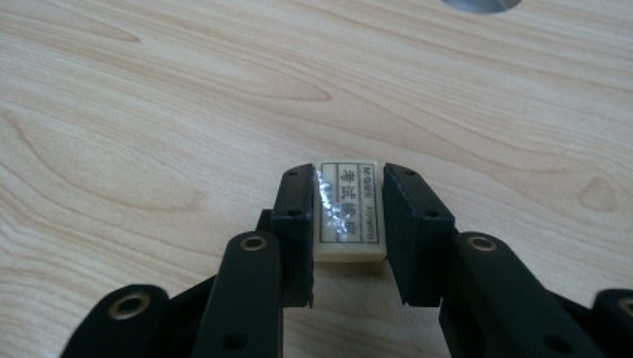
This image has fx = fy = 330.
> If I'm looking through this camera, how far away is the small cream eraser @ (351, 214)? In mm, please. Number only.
88
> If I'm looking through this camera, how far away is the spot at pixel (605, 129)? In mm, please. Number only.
128
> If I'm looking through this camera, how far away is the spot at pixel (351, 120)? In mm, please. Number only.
131
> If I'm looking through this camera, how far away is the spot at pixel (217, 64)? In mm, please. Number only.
146
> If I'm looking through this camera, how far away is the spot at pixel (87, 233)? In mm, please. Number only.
111
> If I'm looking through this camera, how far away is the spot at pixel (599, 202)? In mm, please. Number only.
114
